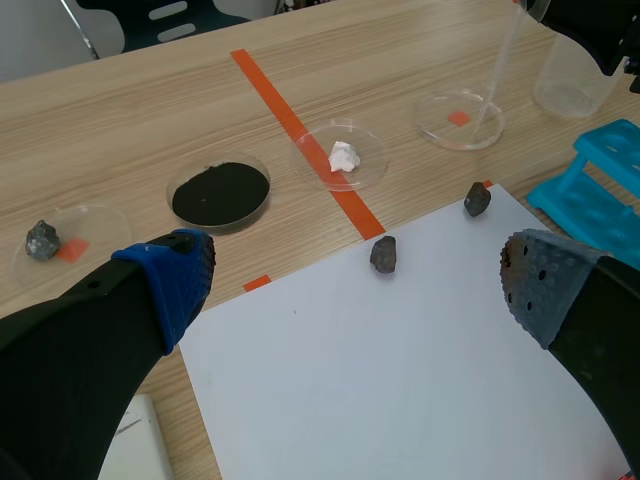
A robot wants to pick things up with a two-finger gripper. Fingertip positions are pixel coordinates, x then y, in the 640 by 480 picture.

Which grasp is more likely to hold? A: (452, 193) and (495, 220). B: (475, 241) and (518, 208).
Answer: A

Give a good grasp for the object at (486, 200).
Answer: [[452, 197], [498, 215]]

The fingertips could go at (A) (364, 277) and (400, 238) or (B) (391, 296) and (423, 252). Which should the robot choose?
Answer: A

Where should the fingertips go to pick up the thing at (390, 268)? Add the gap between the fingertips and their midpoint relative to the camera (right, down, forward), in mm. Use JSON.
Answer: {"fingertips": [[356, 257], [407, 258]], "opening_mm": 38, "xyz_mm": [45, 8, 301]}

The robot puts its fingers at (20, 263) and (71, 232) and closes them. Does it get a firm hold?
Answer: Yes

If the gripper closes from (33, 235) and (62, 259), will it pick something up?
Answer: Yes

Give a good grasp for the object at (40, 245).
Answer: [[5, 277], [83, 219]]

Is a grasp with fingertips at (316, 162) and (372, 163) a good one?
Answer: Yes

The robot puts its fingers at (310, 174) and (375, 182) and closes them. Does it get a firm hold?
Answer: No

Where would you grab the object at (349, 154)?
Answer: [[318, 159], [370, 162]]

